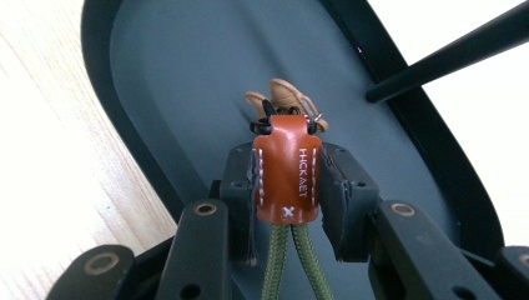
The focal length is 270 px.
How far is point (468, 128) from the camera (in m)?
0.187
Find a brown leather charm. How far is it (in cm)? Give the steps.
Location: (287, 150)
Edges: (287, 115), (287, 223)
Size in the image = 223 - 115 = 108 px
Actual size: about 3.3 cm
Depth = focal length * actual size / size in the image = 270 * 3.3 / 108 = 8.2 cm
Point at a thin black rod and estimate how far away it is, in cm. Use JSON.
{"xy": [504, 34], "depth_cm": 9.0}
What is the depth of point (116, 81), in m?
0.167
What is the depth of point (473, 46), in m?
0.102
